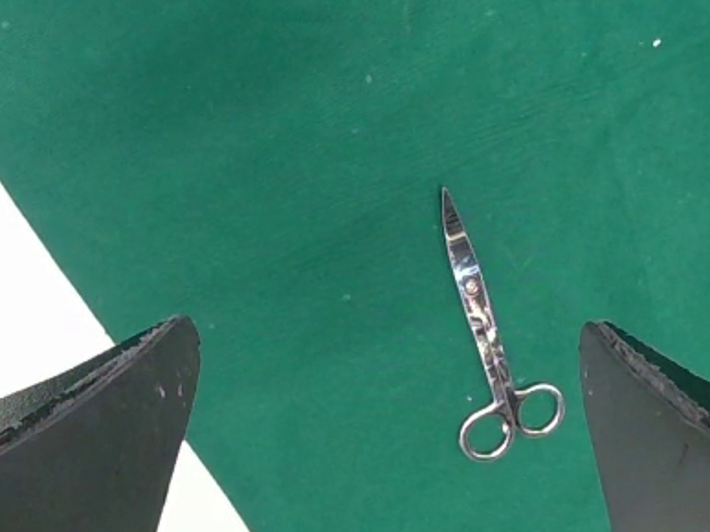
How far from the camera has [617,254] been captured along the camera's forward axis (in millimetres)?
317

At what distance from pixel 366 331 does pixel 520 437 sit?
9.8 cm

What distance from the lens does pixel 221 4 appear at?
251 mm

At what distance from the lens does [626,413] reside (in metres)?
0.114

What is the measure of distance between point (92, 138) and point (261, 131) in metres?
0.058

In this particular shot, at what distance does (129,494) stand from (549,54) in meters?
0.231

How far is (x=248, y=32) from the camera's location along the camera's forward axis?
256mm

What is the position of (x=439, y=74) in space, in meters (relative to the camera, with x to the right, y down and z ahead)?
(0.033, -0.073, 0.274)

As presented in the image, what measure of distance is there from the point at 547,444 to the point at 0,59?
27.8cm

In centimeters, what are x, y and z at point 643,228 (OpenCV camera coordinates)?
(13.0, -1.7, 31.5)

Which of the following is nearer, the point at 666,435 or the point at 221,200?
the point at 666,435

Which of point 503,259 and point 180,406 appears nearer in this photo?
point 180,406

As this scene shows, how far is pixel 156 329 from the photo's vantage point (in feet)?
0.448

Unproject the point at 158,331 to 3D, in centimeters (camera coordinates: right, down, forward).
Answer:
(-3.6, 1.2, 13.6)

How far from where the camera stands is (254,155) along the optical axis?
270 mm

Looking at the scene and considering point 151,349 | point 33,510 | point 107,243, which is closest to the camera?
point 33,510

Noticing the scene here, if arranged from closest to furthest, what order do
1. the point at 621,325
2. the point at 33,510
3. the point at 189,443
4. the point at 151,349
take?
the point at 33,510
the point at 151,349
the point at 189,443
the point at 621,325

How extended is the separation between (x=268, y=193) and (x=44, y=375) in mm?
109

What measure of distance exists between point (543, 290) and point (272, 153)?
0.133 m

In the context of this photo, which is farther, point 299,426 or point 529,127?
point 299,426

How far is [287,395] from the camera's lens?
0.306 m

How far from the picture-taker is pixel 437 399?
1.056 ft

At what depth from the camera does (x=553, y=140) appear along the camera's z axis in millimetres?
292
